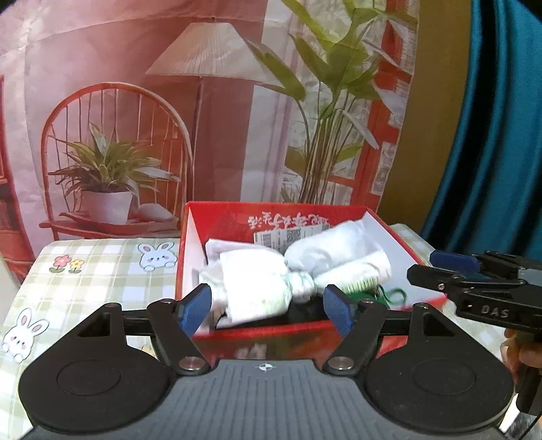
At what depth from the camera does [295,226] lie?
387 millimetres

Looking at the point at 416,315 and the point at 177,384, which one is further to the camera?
the point at 416,315

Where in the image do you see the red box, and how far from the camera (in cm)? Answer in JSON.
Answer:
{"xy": [271, 330], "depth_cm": 17.9}

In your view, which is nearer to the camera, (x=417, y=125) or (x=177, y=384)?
(x=177, y=384)

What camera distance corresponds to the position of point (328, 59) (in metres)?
0.423

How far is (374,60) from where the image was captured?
42.8 centimetres

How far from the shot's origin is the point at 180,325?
0.081m

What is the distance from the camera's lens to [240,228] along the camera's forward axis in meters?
0.372

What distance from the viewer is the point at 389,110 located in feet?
1.630

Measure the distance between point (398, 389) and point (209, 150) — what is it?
0.510 meters

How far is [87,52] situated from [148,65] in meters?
0.150

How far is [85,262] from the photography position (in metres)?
0.368

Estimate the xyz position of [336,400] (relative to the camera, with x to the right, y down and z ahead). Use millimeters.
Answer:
(16, 39, 46)

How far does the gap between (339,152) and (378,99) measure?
16.0 cm

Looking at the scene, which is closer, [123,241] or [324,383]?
[324,383]

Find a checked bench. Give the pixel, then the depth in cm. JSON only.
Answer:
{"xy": [102, 281], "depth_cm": 34.1}

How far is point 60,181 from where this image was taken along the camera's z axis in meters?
0.445

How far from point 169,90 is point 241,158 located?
0.678 feet

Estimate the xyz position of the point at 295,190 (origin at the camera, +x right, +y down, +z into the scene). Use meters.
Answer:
(0.067, -0.083, 0.573)
